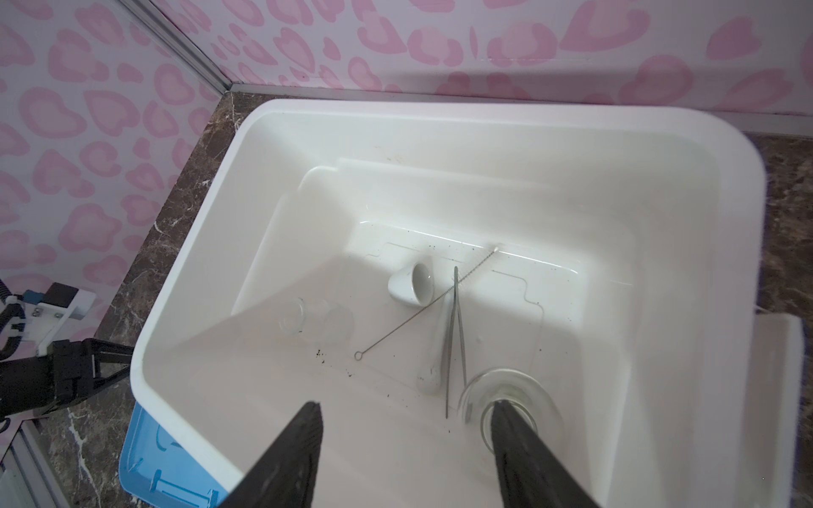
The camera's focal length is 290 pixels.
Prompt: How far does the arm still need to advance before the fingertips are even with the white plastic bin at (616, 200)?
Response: 0.107 m

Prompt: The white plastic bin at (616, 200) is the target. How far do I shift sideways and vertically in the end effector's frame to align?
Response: 0.133 m right, 0.037 m up

